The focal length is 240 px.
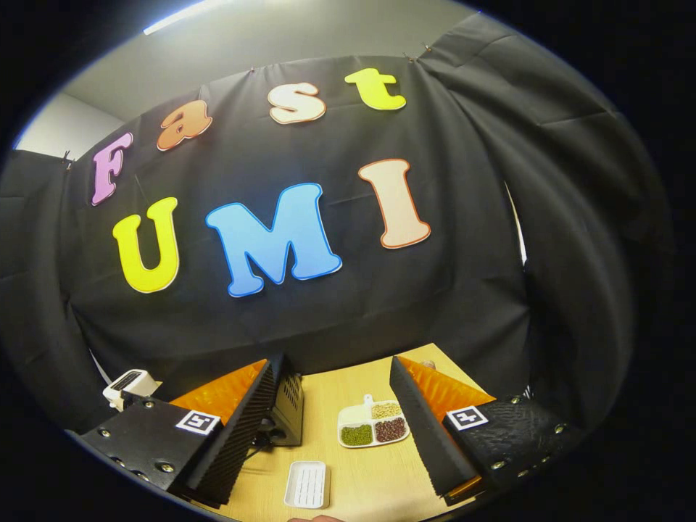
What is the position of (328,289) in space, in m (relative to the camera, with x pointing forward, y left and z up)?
(0.661, 0.054, -0.093)

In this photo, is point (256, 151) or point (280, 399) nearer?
point (280, 399)

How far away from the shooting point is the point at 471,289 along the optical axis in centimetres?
69.8

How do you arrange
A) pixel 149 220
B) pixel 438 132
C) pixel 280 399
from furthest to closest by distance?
1. pixel 438 132
2. pixel 149 220
3. pixel 280 399

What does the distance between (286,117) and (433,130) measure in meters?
0.507

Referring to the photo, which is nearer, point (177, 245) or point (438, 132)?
point (177, 245)

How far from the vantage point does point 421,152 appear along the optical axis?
674mm

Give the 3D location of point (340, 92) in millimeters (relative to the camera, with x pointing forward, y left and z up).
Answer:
(633, 8, 694)

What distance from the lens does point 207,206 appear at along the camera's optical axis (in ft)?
1.916

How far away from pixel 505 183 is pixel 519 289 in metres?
0.416

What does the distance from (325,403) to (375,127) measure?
3.129ft

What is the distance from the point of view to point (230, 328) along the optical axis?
621 mm

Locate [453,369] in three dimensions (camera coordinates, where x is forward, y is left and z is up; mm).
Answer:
(544, -306, -341)

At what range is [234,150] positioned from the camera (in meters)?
0.586

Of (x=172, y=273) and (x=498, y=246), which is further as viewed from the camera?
(x=498, y=246)

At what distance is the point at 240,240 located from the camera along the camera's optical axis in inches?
24.03

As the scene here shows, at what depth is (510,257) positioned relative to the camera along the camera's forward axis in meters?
0.668

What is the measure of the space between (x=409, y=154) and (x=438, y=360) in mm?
735

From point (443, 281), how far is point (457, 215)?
24.4 centimetres

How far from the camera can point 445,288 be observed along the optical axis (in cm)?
71.1

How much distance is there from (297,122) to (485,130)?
641 mm

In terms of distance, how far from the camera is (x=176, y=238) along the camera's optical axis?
57.0 cm

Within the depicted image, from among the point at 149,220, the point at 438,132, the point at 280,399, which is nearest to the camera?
the point at 280,399
